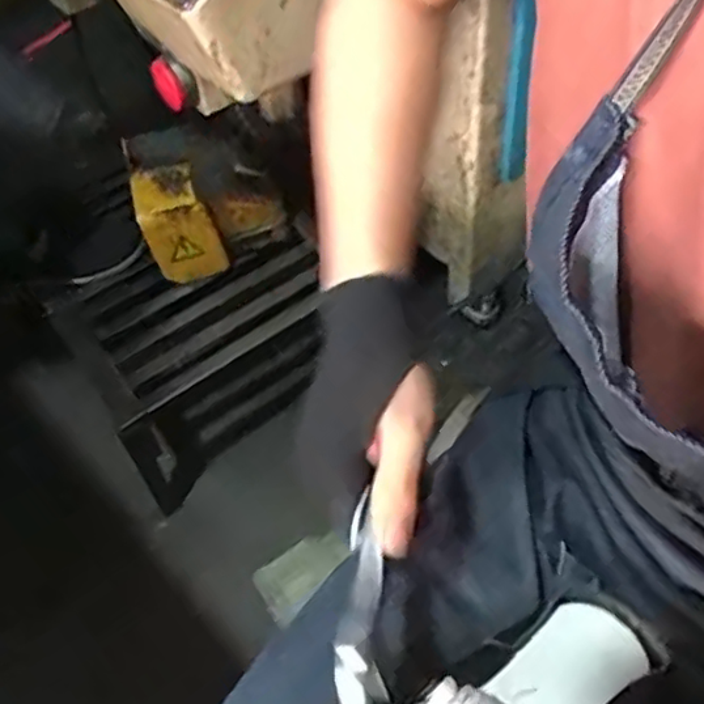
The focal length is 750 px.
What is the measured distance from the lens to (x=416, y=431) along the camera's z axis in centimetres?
37.1

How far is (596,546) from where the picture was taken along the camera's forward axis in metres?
0.430

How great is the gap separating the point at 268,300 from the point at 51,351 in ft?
1.105

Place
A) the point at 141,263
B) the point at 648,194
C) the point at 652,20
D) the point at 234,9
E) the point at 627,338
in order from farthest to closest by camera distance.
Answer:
the point at 141,263 → the point at 234,9 → the point at 627,338 → the point at 648,194 → the point at 652,20

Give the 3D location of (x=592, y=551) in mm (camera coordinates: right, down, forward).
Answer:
(137, 114, 429)

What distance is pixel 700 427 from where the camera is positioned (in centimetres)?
29.9

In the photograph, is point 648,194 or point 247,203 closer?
point 648,194

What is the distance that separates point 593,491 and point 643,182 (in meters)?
0.223

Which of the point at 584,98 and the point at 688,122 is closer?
the point at 688,122

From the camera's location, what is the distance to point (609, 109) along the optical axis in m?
0.264

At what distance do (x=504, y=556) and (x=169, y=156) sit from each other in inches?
38.29

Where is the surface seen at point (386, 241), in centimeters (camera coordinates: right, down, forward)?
(1.9, -5.9, 40.4)

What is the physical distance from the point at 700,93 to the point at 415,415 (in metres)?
0.190

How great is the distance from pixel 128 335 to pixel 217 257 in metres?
0.191

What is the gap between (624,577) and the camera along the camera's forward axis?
16.39 inches

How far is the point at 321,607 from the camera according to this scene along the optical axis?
0.455m

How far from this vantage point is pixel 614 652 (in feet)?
1.242

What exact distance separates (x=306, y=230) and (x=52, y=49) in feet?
1.834

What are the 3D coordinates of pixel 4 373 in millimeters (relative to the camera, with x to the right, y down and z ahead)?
(-512, 32, 1107)

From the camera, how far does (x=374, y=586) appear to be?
0.350 metres

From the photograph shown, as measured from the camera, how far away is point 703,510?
40.0 cm

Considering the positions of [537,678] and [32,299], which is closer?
[537,678]

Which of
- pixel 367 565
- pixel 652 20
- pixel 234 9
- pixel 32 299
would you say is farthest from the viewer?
pixel 32 299
